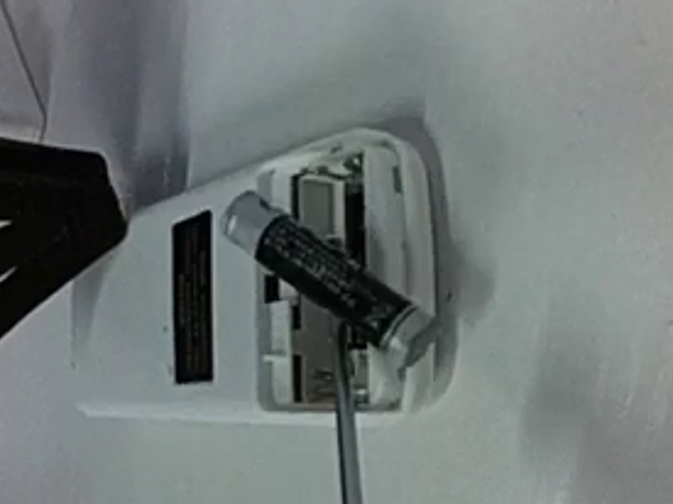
[request] Is pixel <635, 3> further away from the camera than pixel <272, 324>? True or false?
[reply] false
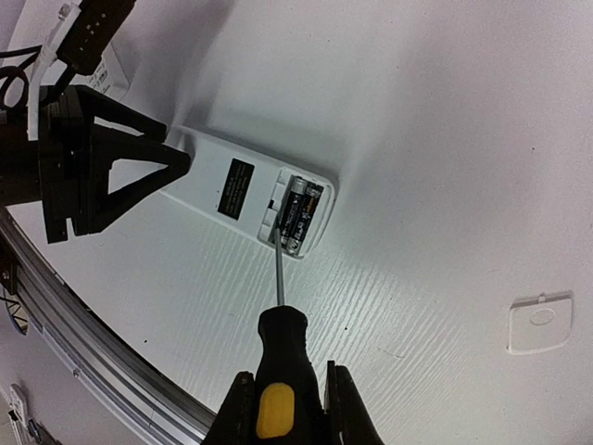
[request] Is pixel <250, 391> further away from the camera than pixel <182, 379>? True or false?
[reply] false
